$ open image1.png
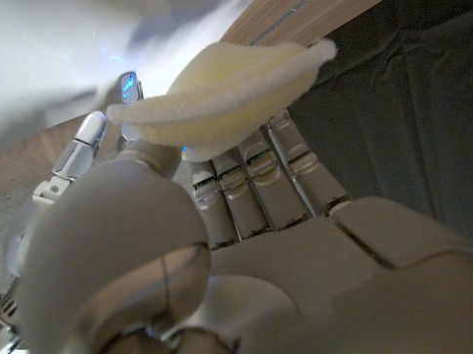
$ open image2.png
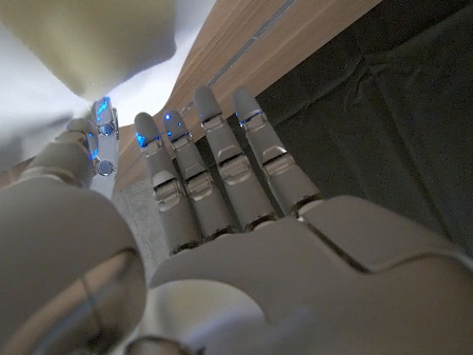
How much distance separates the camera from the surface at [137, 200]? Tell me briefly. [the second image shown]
Estimated at 917mm.
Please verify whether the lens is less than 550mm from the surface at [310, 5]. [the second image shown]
Yes
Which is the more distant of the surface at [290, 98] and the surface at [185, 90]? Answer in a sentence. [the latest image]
The surface at [290, 98] is farther.
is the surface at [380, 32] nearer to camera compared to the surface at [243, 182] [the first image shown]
No
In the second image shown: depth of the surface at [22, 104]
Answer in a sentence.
Its depth is about 147mm.
